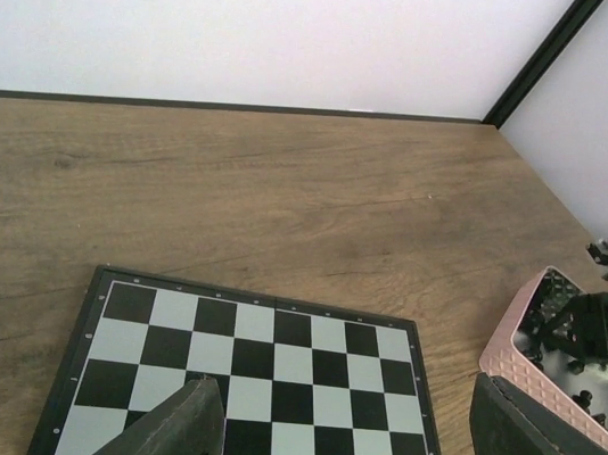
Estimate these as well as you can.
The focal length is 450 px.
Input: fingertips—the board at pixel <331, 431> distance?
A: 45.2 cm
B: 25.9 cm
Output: B
